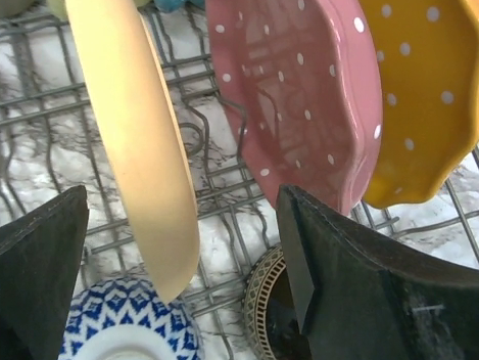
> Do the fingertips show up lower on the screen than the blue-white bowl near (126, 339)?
no
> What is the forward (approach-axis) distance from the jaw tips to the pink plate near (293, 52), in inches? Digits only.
4.2
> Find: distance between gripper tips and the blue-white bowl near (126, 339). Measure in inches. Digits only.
5.7
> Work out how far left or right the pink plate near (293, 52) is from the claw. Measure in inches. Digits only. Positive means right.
2.4
